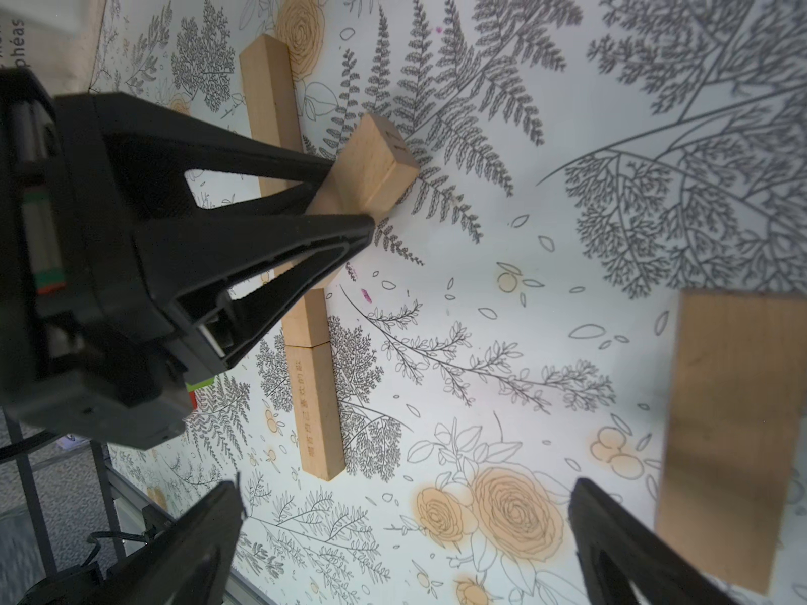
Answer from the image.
Is the separation between the loose tan block seen at (734, 429) and the tool tip below 0.2 m? Answer yes or no.
Yes.

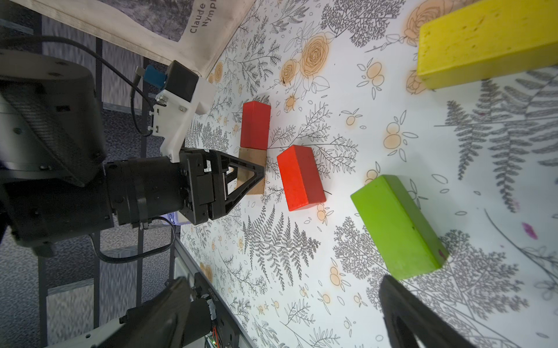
Is the separation between the green block seen at (395, 225) and the tool tip below 0.04 m? Answer yes or no.
No.

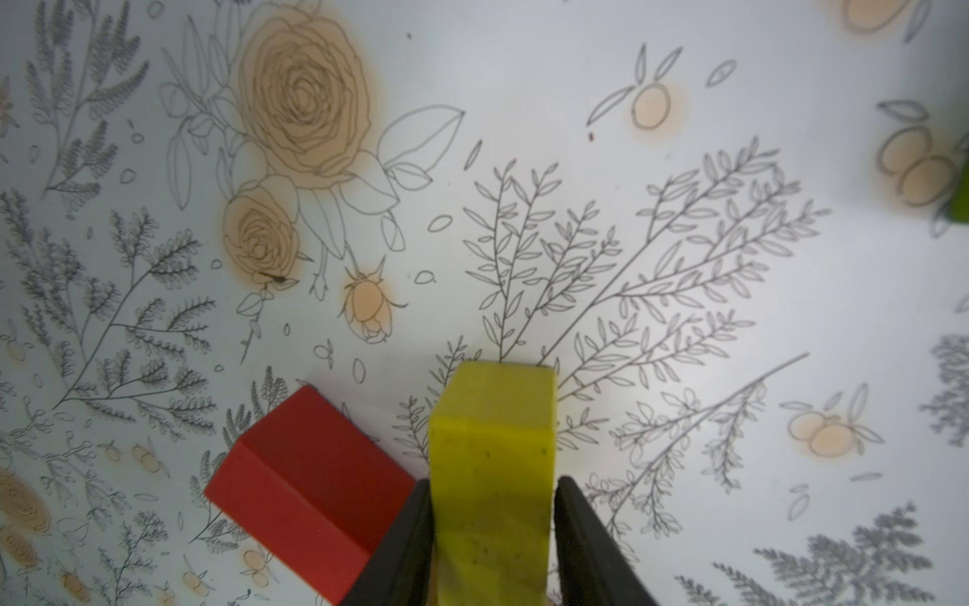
Is the separation between the yellow block seen at (495, 420) and the tool tip below 0.015 m? Answer yes or no.
No.

